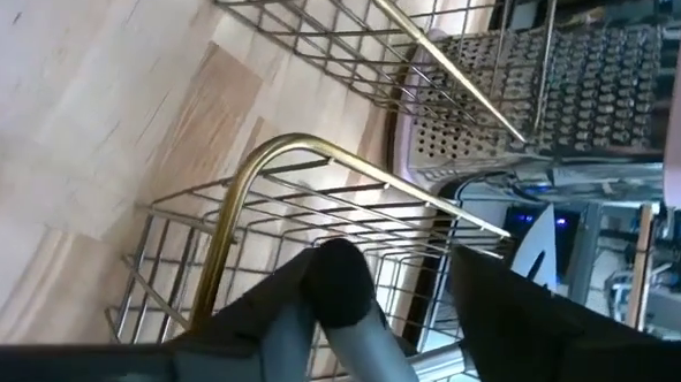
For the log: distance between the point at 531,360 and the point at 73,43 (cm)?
20 cm.

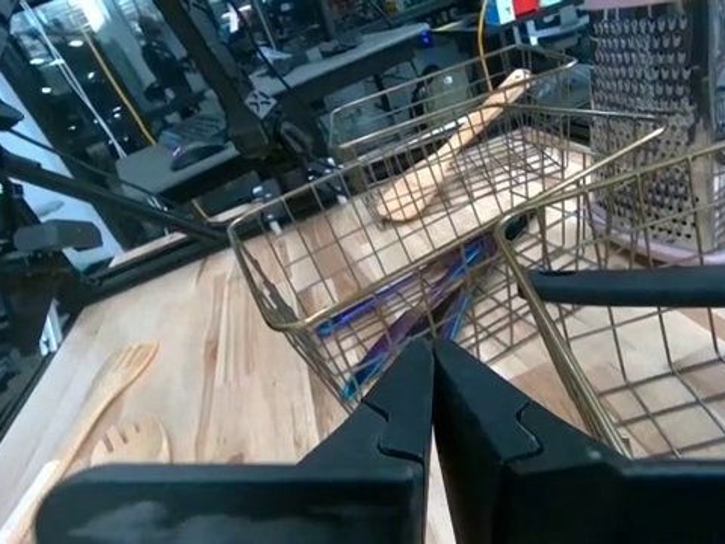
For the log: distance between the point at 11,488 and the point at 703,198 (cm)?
59 cm.

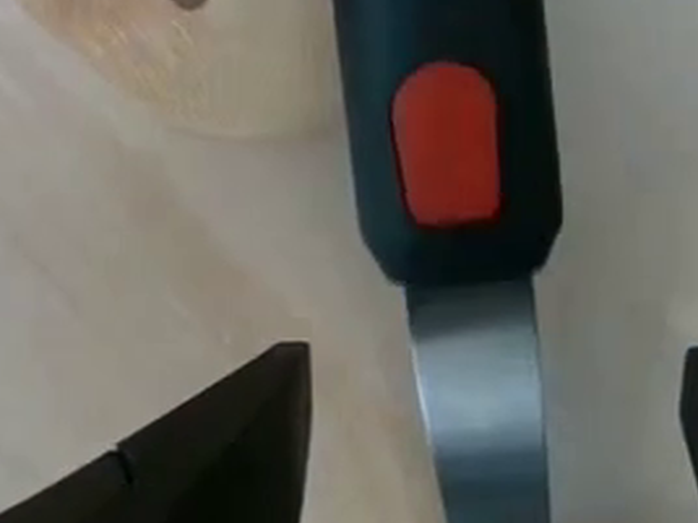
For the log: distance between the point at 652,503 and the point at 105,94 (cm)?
12 cm.

